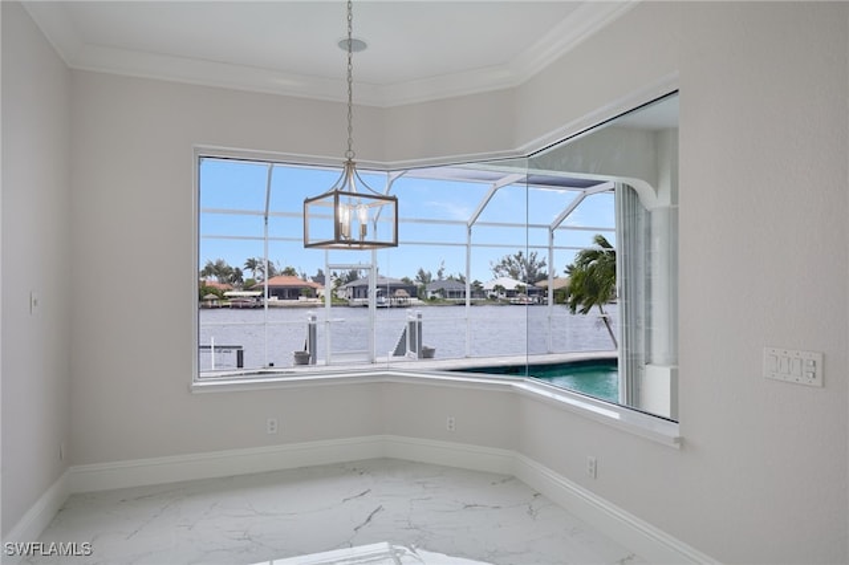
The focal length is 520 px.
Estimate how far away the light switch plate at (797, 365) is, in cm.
186.8
